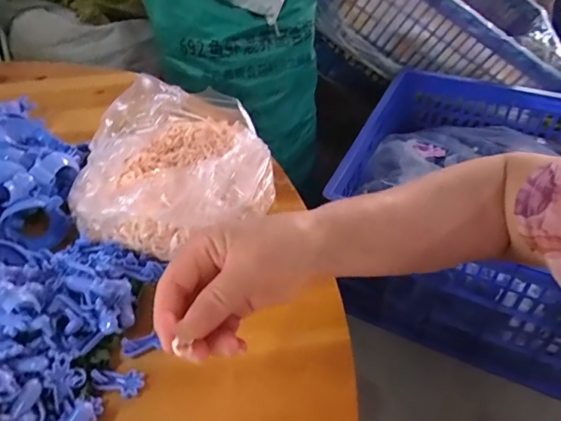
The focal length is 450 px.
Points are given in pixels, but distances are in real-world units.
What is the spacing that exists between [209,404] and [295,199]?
23.3cm

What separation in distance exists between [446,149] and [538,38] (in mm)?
586

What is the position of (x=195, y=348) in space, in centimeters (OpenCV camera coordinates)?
(-4.7, 7.6, 25.0)

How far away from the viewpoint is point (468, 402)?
107.2 centimetres

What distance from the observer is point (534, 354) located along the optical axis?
101.1 centimetres

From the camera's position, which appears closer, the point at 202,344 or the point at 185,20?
the point at 202,344

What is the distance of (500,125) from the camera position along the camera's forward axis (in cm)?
128.4

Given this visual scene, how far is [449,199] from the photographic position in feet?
1.147

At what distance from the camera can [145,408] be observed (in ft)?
1.103

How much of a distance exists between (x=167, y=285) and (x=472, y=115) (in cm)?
131.9

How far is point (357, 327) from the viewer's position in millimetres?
1175

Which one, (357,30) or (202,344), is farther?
(357,30)

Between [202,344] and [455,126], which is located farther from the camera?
[455,126]

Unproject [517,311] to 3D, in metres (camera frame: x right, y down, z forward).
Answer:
(0.489, 0.207, 0.930)

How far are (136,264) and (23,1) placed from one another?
118.8cm

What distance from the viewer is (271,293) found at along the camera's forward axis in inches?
11.80

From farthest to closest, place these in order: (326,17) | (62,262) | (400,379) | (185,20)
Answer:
(326,17) > (400,379) > (185,20) > (62,262)

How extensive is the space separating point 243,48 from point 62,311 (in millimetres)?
771

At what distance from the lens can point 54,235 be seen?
1.556 feet

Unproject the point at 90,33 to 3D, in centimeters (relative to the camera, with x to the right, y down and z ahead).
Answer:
(-50.3, -46.7, 119.3)

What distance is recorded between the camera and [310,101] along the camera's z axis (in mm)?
1191

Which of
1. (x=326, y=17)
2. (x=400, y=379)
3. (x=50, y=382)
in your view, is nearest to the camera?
(x=50, y=382)

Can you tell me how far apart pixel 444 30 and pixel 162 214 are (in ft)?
3.757
